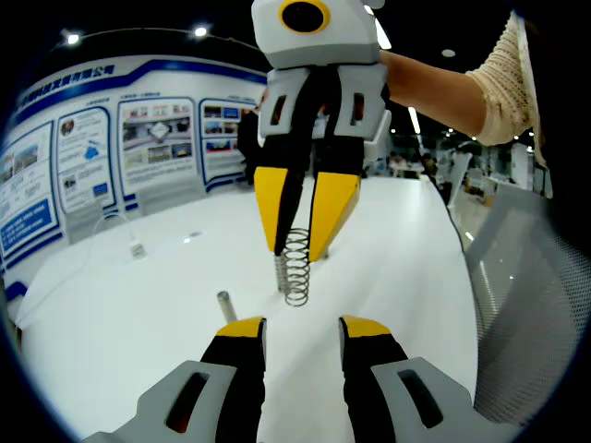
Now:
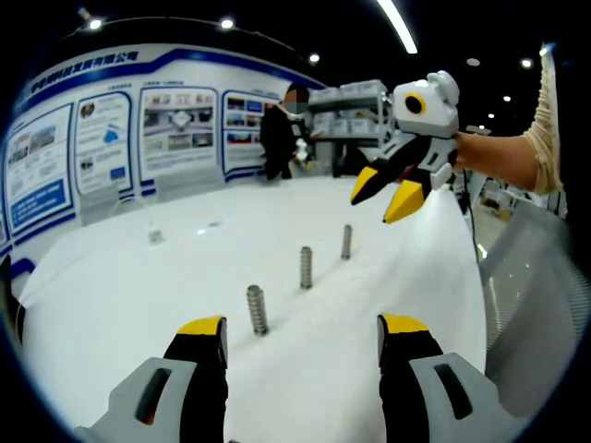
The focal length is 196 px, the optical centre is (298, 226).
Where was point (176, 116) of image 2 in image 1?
[155, 128]
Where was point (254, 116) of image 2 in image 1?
[231, 123]
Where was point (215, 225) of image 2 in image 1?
[196, 235]
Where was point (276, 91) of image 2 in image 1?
[252, 96]
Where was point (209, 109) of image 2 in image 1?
[186, 119]
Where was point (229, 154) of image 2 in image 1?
[209, 163]
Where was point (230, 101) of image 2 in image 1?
[207, 109]
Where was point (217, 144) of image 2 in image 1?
[196, 153]
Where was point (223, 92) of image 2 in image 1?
[200, 101]
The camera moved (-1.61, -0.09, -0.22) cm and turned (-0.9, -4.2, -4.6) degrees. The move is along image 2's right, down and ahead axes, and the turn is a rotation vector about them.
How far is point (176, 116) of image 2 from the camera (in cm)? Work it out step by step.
In image 1: (155, 128)
Lens distortion: too large to triangulate
Depth by eye ≈ 154.7 cm
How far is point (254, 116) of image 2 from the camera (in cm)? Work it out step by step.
In image 1: (231, 123)
Lens distortion: too large to triangulate
Depth by eye ≈ 227.2 cm
